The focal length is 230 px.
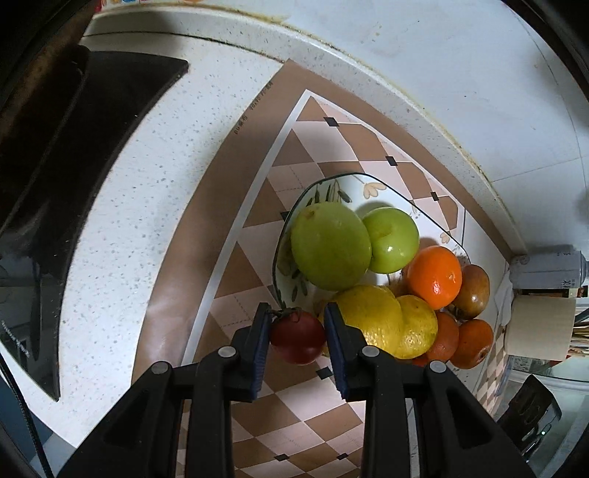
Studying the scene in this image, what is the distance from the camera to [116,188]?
14.0 cm

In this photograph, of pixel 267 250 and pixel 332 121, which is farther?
pixel 332 121

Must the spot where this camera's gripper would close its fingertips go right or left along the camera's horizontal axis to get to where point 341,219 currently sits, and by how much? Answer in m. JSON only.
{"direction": "right", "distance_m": 0.028}

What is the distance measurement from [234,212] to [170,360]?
13.4 cm

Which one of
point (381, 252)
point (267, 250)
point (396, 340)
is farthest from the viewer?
point (267, 250)

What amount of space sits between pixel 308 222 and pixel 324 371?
0.143 meters

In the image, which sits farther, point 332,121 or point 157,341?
point 332,121

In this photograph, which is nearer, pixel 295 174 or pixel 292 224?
pixel 292 224

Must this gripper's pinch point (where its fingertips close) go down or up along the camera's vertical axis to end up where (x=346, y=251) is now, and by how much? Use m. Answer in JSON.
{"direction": "up", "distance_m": 0.033}

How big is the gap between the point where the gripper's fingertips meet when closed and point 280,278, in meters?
0.032

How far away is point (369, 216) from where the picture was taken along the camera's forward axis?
0.173 metres

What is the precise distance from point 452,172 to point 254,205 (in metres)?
0.304

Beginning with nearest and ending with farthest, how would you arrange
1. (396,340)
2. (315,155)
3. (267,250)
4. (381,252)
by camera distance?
(396,340), (381,252), (267,250), (315,155)

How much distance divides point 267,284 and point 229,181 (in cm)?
9.0

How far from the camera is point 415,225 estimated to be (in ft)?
0.562

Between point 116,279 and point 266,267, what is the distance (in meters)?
0.128

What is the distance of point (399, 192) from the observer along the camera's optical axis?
235mm

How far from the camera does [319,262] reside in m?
0.138

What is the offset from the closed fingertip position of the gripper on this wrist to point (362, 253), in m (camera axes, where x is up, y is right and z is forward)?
(0.032, 0.043, 0.009)

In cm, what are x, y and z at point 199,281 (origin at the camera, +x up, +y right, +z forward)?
(-2.4, -7.4, 16.1)

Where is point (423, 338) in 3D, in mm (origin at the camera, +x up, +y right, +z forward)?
(-74, 106, 156)

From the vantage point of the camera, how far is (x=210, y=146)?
0.555 feet

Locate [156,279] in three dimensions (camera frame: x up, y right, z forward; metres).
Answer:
(-0.023, -0.107, 0.150)

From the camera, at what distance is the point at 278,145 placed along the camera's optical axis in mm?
189

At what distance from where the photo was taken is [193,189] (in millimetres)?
163

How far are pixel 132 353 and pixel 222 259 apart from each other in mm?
116

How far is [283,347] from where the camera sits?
4.14 inches
